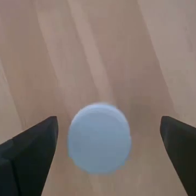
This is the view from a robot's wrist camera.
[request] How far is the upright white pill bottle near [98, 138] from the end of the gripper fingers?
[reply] 0.017 m
